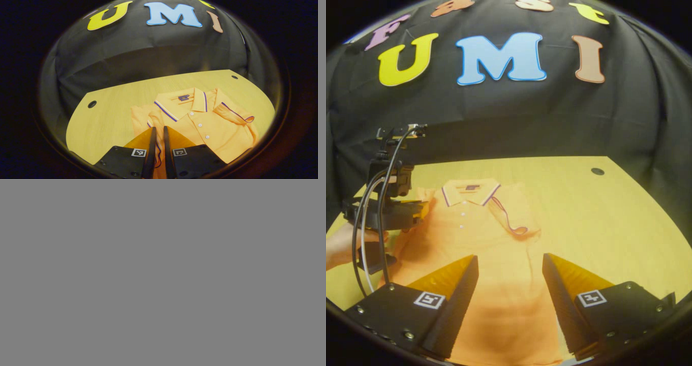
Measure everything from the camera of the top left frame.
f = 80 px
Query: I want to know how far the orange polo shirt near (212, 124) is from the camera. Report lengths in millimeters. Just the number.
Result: 145
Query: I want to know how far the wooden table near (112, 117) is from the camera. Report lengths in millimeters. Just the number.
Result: 206
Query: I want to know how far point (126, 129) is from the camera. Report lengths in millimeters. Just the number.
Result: 169
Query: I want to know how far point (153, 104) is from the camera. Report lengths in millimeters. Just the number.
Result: 242
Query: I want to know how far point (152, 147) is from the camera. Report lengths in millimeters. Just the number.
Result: 72
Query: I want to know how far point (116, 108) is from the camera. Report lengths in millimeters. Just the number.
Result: 240
